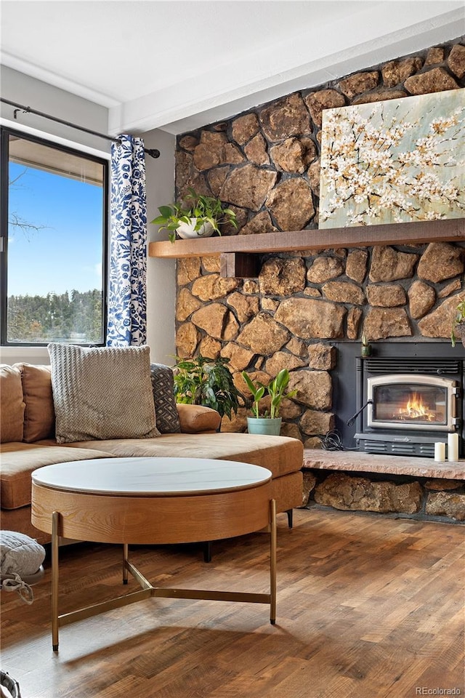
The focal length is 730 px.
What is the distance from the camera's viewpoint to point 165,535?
2.19 meters

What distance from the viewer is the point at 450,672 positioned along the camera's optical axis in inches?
81.2

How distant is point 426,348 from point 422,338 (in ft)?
0.22

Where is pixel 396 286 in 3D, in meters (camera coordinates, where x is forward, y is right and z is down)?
(4.56, 1.02, -0.39)

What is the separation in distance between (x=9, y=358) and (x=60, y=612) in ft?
6.94

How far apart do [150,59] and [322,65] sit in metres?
1.04

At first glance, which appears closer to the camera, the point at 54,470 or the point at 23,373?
the point at 54,470

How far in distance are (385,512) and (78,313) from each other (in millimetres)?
2350

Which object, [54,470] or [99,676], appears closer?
[99,676]

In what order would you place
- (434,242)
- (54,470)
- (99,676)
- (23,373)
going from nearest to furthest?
(99,676) < (54,470) < (23,373) < (434,242)

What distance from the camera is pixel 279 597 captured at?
273 centimetres

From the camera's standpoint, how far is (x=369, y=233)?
4363 millimetres

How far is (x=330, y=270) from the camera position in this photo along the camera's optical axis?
4785 mm

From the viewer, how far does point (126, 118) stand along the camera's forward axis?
16.3ft

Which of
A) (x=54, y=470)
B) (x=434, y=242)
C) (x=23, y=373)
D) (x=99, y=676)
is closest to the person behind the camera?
(x=99, y=676)

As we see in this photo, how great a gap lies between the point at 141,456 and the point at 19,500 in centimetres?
64

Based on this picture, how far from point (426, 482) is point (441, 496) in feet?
0.36

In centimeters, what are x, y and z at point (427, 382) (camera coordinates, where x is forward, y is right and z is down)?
(445, 119, 21)

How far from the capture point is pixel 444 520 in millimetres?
4105

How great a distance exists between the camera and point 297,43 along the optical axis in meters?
4.37

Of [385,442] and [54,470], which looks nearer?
[54,470]

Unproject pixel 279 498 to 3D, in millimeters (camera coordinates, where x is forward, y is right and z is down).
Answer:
(3635, 233, 743)

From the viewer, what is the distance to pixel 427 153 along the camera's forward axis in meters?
4.35
